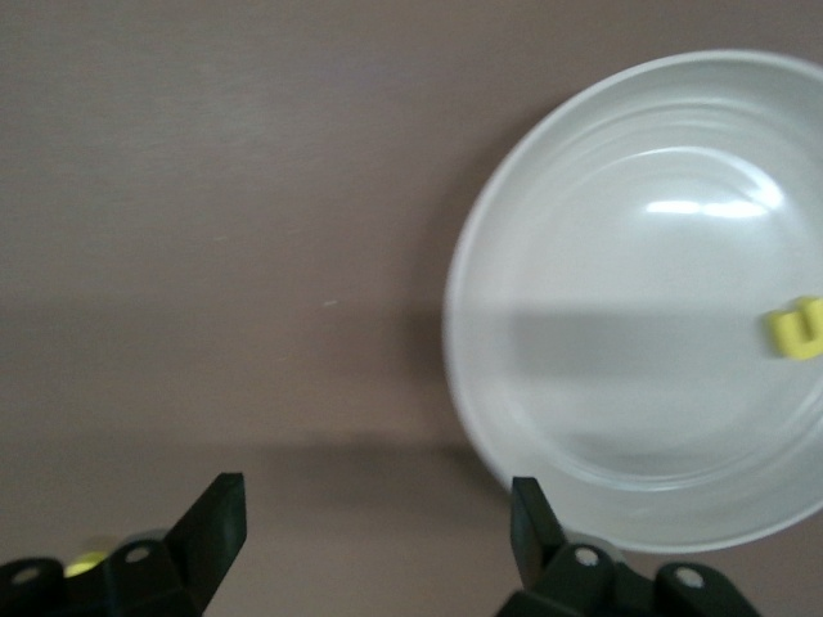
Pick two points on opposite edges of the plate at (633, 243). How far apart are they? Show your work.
Real span ≈ 19.3 cm
Opposite edges: (633, 68), (633, 548)
Span in the image = 548 - 68 = 480 px
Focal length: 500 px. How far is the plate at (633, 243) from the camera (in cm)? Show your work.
Distance = focal length × real span / span in the image = 500 × 19.3 / 480 = 20.1 cm
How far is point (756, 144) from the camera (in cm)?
19.9
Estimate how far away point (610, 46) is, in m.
0.200
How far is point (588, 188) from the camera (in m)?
0.203
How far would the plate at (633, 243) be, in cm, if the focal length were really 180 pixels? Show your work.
Distance = focal length × real span / span in the image = 180 × 19.3 / 480 = 7.2 cm
